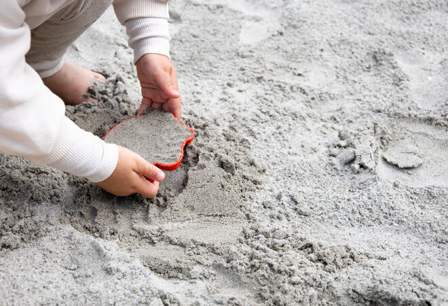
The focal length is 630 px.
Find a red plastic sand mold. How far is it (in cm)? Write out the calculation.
Location: (159, 164)
Endpoints: (113, 126), (182, 155)
Apparent span = √((182 − 113)² + (155 − 126)²) = 75 px
Physical span ≈ 9.0 cm
Depth = focal length × physical span ÷ apparent span = 630 × 9.0 ÷ 75 = 75.6 cm
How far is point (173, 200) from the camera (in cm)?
74.0
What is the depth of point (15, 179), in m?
0.738
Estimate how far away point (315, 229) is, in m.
0.716
